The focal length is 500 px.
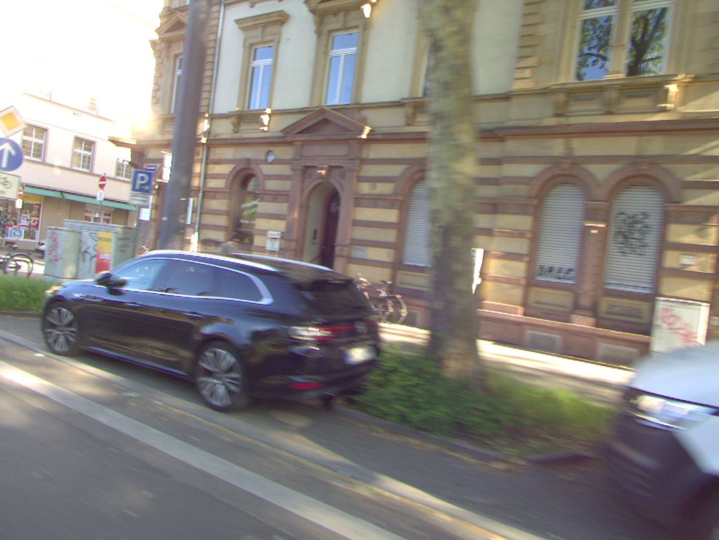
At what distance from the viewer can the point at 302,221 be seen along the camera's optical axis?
15.1 m

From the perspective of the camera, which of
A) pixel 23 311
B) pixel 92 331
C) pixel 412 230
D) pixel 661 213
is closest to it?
pixel 92 331

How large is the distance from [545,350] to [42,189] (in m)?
29.0

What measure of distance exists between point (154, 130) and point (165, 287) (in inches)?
603

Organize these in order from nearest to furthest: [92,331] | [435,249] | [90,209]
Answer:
[435,249], [92,331], [90,209]

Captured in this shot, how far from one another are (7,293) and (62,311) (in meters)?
3.37

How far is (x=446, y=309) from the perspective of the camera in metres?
5.26

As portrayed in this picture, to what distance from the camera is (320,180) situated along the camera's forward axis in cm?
1463

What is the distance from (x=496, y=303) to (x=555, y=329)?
4.60ft

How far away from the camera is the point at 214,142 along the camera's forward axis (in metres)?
16.9

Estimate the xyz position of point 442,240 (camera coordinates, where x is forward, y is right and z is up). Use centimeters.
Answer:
(522, 86, 29)

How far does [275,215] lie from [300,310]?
11180 millimetres

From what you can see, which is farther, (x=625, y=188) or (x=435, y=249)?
(x=625, y=188)

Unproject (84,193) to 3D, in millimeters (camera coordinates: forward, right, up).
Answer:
(30775, -16751, 4475)

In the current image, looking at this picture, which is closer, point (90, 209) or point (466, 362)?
point (466, 362)

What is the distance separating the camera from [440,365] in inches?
202

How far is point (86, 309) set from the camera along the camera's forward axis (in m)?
5.98

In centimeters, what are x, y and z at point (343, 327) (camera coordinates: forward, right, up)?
(484, -16, -53)

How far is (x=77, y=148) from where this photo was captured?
30825 mm

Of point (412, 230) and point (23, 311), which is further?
point (412, 230)

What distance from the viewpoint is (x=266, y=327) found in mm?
4651

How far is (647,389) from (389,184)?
10.7m

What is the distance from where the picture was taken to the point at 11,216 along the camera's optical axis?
28141 millimetres
